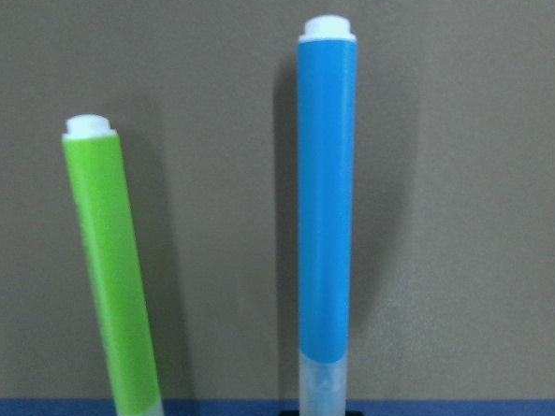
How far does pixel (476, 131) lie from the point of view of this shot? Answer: 141 millimeters
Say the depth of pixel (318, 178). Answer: 123 millimeters
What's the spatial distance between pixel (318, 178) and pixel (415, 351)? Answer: 82 millimeters
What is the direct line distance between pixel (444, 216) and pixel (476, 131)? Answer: 30 millimeters
